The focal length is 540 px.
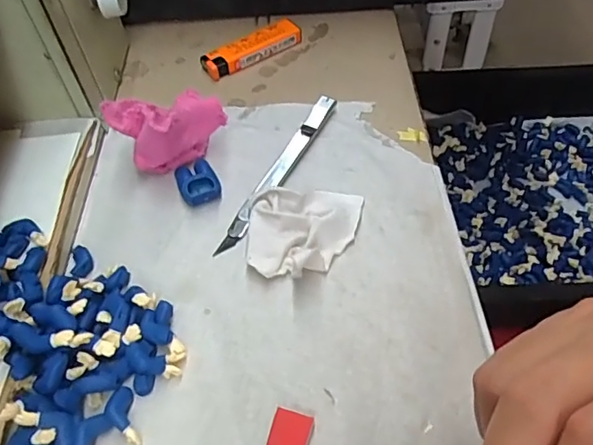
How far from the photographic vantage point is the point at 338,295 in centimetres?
28.7

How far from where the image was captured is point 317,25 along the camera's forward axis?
442 millimetres

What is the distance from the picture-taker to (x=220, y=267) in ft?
0.99

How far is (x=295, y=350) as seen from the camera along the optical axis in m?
0.27

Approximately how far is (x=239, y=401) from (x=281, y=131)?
182mm

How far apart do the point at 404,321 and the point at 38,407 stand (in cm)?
17.7

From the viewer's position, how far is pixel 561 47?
5.515 feet

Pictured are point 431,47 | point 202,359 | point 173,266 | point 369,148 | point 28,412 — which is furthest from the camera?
point 431,47

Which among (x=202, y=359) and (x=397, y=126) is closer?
(x=202, y=359)

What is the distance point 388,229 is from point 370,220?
0.01m

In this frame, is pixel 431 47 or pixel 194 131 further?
pixel 431 47

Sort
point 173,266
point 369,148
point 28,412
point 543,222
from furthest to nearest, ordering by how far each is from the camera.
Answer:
point 543,222 → point 369,148 → point 173,266 → point 28,412

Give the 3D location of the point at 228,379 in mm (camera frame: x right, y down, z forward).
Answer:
(-33, 76, 261)

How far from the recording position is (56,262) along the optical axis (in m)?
0.29

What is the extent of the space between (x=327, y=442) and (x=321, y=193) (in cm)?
14.4

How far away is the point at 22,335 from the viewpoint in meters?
0.25

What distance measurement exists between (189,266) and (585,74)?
1.836 feet

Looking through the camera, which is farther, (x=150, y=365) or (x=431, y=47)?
(x=431, y=47)

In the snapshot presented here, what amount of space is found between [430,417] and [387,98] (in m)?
0.22

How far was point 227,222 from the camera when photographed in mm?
320

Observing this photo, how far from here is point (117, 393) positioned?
10.01 inches

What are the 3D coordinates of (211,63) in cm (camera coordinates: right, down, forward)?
(-6.3, -11.8, 39.8)

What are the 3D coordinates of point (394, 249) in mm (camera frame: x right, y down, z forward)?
(56, 15, 303)
